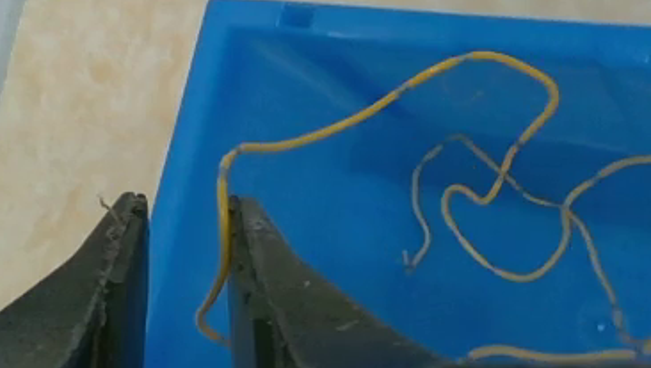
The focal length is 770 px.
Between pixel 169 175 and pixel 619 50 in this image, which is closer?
pixel 619 50

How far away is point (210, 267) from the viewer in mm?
267

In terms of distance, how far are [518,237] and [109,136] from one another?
221 mm

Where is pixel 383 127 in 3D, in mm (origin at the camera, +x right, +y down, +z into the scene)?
(23, -25, 336)

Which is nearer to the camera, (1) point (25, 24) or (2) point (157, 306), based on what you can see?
(2) point (157, 306)

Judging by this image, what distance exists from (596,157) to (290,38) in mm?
124

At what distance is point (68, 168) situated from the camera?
16.68 inches

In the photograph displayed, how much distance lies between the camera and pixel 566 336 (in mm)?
302

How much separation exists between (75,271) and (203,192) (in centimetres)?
15.8

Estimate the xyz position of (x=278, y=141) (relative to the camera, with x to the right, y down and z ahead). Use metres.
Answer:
(-0.018, -0.016, 0.290)

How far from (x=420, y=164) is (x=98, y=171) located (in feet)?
0.596

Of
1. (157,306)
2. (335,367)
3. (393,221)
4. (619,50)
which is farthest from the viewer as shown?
(393,221)

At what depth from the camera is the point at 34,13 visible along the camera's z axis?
1.510ft

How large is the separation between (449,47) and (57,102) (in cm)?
28.9

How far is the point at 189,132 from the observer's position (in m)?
0.255

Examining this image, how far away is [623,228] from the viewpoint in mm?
301

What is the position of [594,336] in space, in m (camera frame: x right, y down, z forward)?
(0.093, 0.053, 0.299)

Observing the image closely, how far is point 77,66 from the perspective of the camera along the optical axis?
1.428 feet

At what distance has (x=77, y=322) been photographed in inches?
3.36

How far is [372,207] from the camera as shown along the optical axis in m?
0.340

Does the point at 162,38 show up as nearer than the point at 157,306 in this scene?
No

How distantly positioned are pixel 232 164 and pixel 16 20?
0.287 meters

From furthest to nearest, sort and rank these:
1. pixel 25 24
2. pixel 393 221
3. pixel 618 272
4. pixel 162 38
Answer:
pixel 25 24 > pixel 162 38 > pixel 393 221 > pixel 618 272
